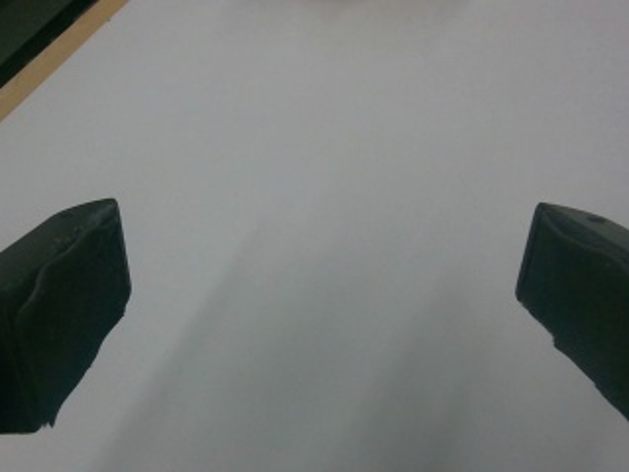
From where this photo was taken, how far away is point [93, 388]?
Options: 314 mm | 175 mm
175 mm
Depth reading at point [0, 138]?
Options: 573 mm | 304 mm
304 mm
Tell me how far into the scene point [486, 142] sits, measured from the camera.
Options: 194 mm | 85 mm | 129 mm
194 mm
